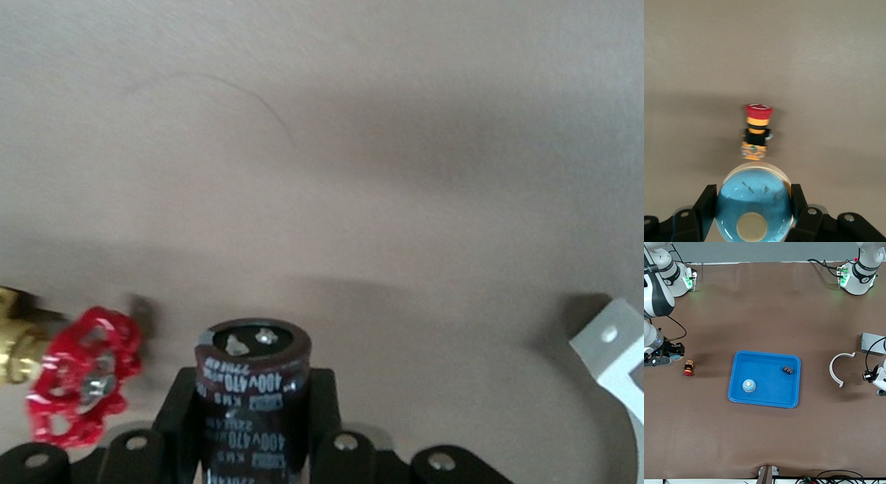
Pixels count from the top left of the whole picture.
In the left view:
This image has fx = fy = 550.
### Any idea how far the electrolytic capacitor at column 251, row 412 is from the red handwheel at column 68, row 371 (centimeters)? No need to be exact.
About 8 cm.

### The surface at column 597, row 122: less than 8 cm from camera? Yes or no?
No.

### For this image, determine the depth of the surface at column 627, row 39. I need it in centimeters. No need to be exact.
About 18 cm.

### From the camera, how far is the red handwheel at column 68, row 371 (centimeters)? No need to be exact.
About 18 cm.

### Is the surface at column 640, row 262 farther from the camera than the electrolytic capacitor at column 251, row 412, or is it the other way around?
The surface at column 640, row 262.

